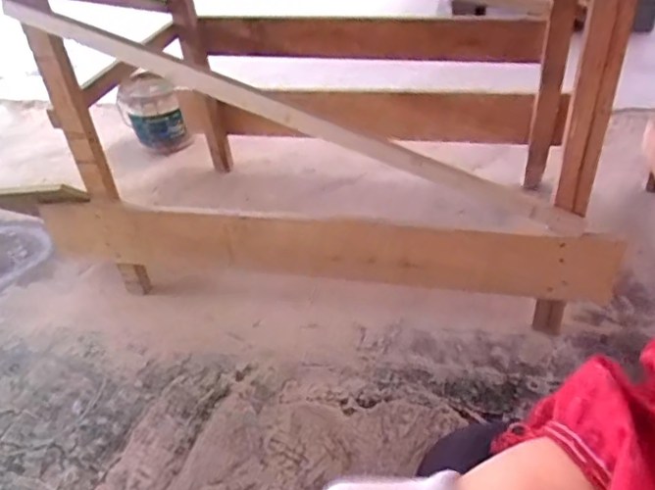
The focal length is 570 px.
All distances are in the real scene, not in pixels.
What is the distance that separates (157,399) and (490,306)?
2.122 feet

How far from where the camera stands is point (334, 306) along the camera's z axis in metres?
1.152

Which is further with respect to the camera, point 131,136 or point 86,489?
point 131,136

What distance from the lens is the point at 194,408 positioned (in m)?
1.008

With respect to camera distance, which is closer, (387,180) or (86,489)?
(86,489)

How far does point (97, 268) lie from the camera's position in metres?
1.314

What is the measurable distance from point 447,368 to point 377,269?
0.224 meters

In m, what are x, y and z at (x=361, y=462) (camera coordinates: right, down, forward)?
(0.054, 0.348, 0.906)

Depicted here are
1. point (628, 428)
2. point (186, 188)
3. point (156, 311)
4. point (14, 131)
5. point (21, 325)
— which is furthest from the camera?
point (14, 131)

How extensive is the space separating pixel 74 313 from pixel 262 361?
0.519 metres

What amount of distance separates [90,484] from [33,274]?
579mm

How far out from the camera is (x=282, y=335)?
1.117 meters

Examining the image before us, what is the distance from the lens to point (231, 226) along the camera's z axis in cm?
103.8

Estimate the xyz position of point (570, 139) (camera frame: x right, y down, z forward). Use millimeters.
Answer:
(365, -158, 850)

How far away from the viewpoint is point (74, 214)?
110.4 centimetres

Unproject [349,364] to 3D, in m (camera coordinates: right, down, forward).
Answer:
(0.042, 0.224, 1.065)

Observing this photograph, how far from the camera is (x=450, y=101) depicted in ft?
4.490

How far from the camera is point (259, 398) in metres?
1.014

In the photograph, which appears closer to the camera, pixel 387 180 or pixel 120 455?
pixel 120 455

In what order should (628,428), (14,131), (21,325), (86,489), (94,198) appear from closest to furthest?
(628,428)
(86,489)
(94,198)
(21,325)
(14,131)

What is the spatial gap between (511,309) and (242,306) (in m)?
0.540

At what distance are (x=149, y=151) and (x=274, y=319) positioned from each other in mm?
792

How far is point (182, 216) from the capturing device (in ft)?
3.414
